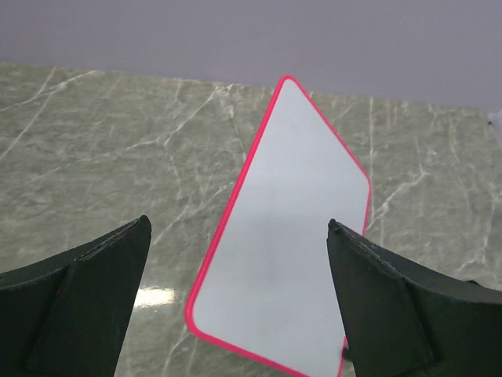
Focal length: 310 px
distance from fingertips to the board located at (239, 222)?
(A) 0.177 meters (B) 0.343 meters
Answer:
(A) 0.177 meters
